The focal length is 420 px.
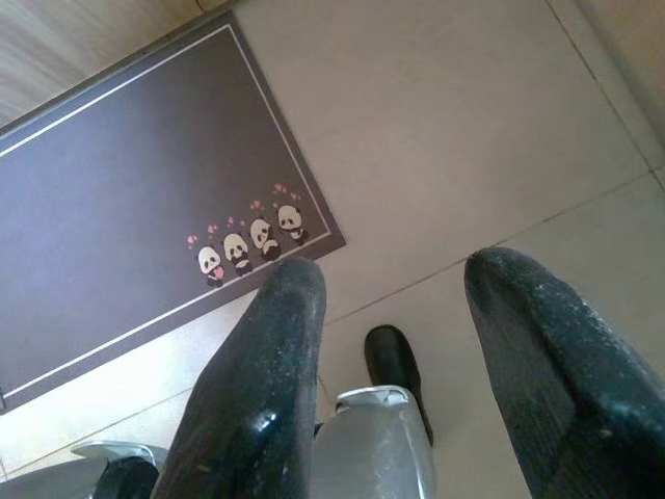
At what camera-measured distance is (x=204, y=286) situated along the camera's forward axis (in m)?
0.69

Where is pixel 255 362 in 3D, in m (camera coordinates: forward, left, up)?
(0.061, 0.011, -0.017)

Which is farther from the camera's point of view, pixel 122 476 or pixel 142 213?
pixel 142 213

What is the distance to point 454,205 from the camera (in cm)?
64.6

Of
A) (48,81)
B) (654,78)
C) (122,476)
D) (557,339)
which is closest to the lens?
(557,339)

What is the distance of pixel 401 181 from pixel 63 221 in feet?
1.91

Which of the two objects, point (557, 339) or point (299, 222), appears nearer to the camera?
point (557, 339)

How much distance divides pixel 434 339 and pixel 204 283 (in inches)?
14.87

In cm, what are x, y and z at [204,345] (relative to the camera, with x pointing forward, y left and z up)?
(68.3, 20.7, -16.2)

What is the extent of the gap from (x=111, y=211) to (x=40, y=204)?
13.9 centimetres

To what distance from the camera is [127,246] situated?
710mm

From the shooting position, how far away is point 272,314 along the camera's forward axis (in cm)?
6.9

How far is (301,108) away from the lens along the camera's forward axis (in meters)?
0.68

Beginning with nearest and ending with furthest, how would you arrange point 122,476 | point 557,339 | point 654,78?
point 557,339
point 122,476
point 654,78

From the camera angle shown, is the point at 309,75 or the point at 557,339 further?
the point at 309,75

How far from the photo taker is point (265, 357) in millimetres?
62

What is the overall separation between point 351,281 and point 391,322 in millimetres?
88

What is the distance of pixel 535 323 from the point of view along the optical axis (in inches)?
2.61

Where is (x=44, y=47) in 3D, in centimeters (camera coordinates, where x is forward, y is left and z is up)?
(62.8, 43.0, 29.7)

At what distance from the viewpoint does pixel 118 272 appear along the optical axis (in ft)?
2.33

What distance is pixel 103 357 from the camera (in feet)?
2.31

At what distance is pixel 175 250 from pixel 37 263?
0.840ft

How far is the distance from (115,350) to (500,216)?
65.9cm
